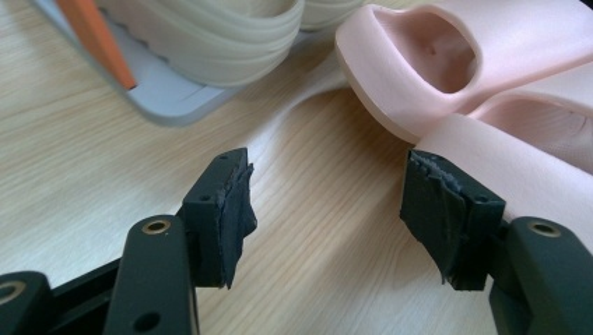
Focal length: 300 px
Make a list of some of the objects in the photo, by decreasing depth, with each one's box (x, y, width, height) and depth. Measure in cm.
pink slide sandal: [336, 0, 257, 142]; 17.8 cm
gray plastic tray: [31, 0, 211, 126]; 17.7 cm
orange plastic strip: [56, 0, 80, 89]; 14.4 cm

